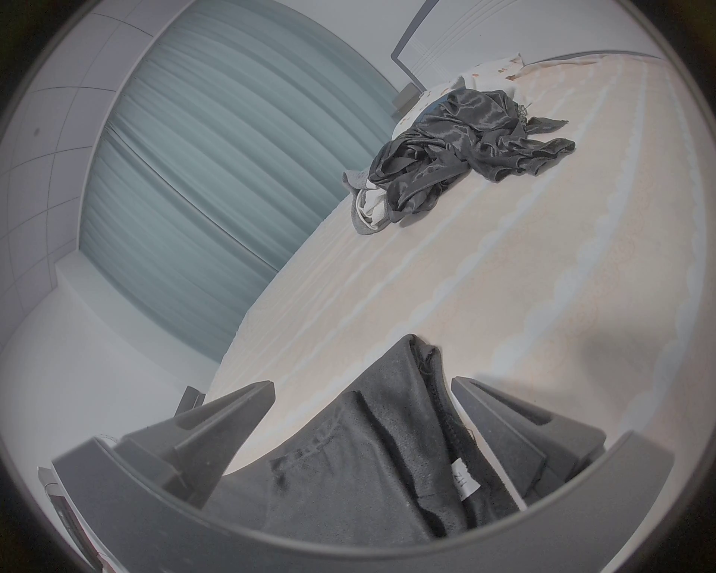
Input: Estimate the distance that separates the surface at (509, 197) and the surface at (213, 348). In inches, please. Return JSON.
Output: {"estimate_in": 109.0}
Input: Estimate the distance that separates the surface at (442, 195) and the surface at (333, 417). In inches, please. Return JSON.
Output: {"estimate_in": 12.0}
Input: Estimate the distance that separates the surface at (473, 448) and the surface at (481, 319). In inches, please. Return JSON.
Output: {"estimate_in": 3.2}
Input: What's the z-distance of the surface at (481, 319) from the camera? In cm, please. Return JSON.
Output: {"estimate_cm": 11.9}
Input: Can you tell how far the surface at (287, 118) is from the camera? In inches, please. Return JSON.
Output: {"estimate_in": 42.2}
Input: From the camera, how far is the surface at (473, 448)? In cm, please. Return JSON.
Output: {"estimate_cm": 7.3}
